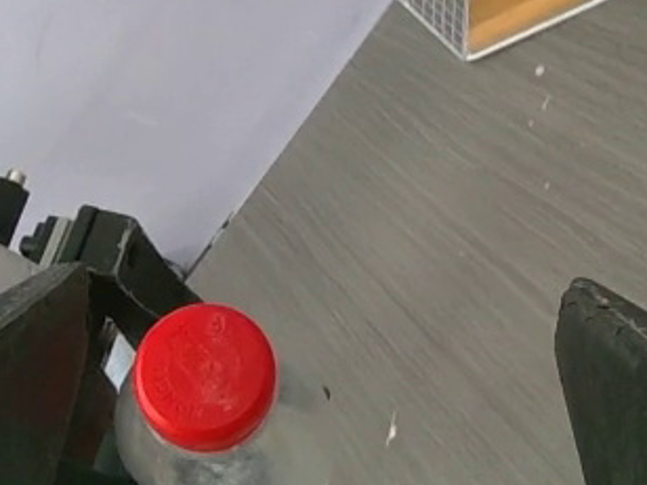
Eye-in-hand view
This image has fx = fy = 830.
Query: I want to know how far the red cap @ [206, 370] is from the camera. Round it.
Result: I'd estimate 18 cm.
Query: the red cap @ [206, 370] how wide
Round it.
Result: Maybe 3 cm.
